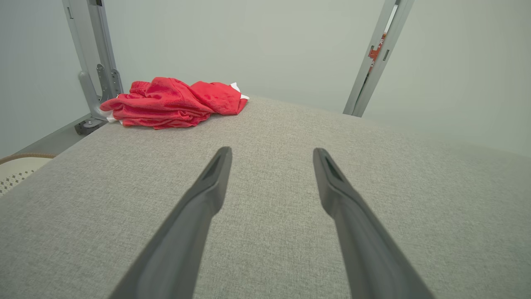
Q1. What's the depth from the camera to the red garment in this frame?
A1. 292 millimeters.

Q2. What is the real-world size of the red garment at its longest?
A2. 245 millimeters.

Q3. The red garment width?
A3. 76 millimeters.

